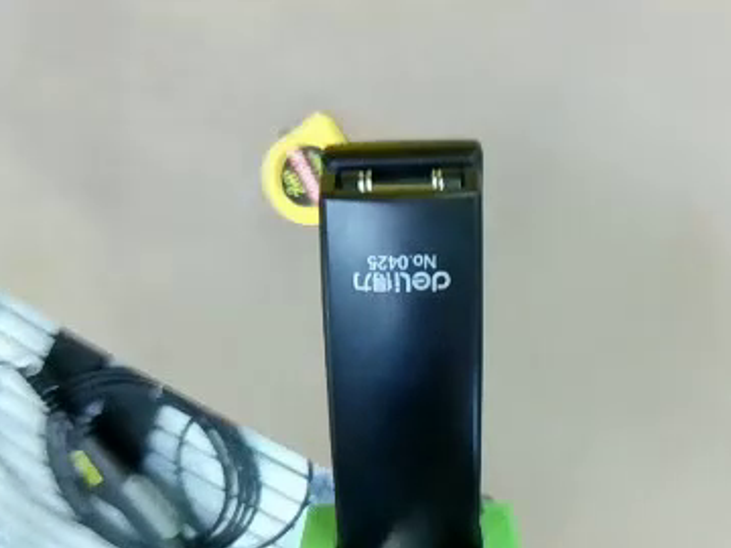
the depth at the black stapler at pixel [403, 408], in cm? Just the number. 12.1
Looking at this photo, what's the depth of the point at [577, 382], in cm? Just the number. 47.0
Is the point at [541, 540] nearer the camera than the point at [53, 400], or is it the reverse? point at [541, 540]
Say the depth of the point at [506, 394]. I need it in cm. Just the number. 48.2
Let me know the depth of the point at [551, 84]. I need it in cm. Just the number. 43.6
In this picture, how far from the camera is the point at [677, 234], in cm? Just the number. 43.9
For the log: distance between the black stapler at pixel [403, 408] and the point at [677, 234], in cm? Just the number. 37.4
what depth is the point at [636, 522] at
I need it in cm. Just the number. 48.2
